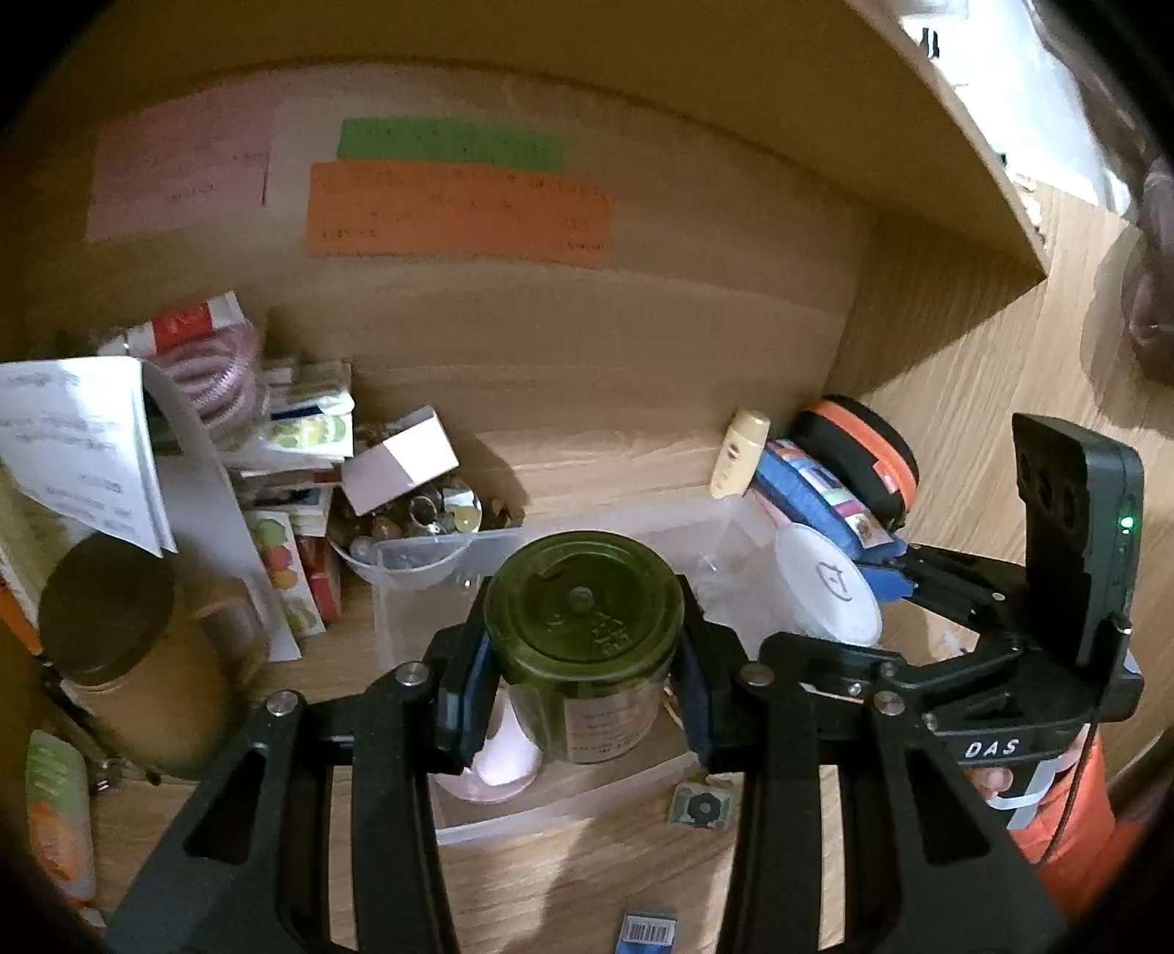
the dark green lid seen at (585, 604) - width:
1.7 inches
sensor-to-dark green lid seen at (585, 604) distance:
3.6 inches
